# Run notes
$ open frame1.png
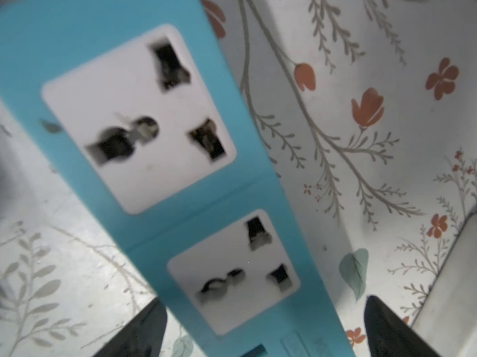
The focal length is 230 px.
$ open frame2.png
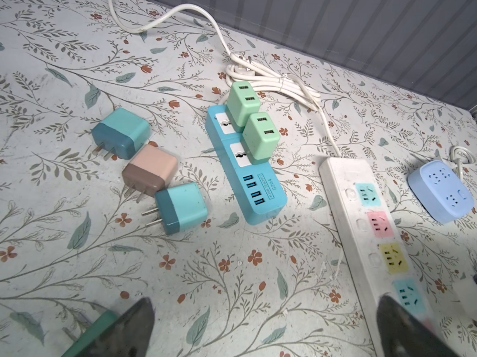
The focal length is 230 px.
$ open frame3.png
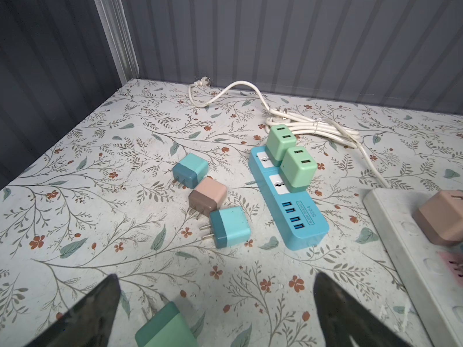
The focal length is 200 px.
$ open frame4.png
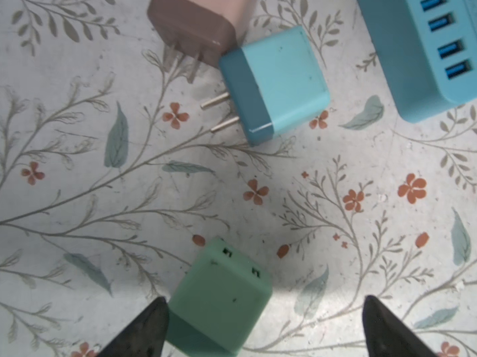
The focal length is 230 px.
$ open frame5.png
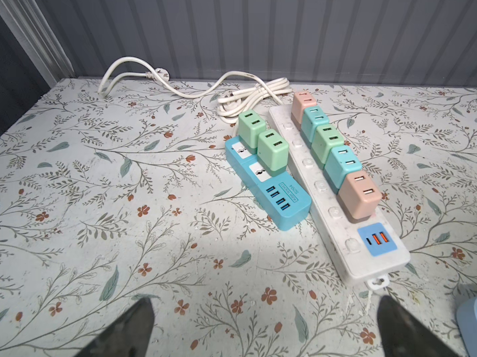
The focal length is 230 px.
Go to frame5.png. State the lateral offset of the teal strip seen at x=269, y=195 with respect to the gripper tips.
For the teal strip seen at x=269, y=195: 1.0 centimetres right.

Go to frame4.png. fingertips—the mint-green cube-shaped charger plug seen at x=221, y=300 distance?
approx 2.4 centimetres

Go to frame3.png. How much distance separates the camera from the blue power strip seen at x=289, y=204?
Maybe 26.0 centimetres.

